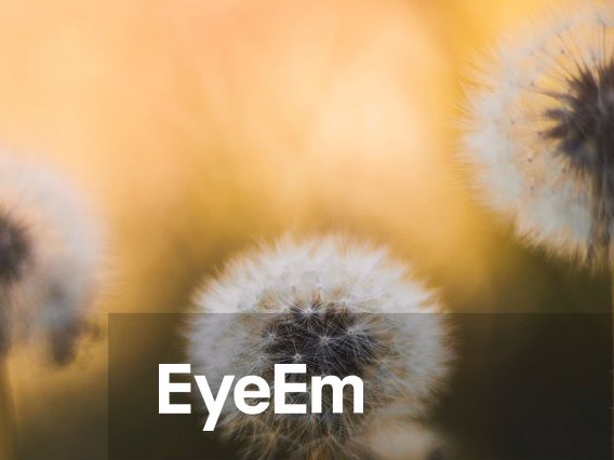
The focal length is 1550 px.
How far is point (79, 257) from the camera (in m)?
0.283
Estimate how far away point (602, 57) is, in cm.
24.4
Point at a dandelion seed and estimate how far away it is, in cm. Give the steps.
Pixel: (323, 337)
Opposite edges: (188, 330), (448, 348)
Size in pixels = sqrt((448 - 188)^2 + (348 - 330)^2) = 261 px
Real size ≈ 4.1 cm
Distance from the camera = focal length * real size / size in pixels = 1550 * 4.1 / 261 = 24.3 cm
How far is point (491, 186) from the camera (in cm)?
25.5
